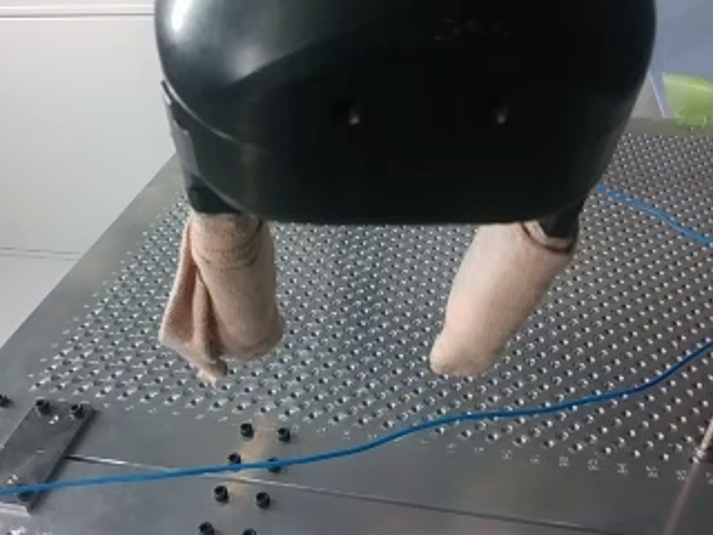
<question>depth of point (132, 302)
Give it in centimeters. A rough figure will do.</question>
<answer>About 66 cm</answer>
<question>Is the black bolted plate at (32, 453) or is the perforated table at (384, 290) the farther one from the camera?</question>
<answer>The perforated table</answer>
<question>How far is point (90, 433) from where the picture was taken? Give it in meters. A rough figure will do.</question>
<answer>About 0.52 m</answer>
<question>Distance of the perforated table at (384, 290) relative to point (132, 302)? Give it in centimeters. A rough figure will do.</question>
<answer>About 25 cm</answer>
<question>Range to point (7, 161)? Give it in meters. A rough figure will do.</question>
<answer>About 1.81 m</answer>
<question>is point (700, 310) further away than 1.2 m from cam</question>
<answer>No</answer>
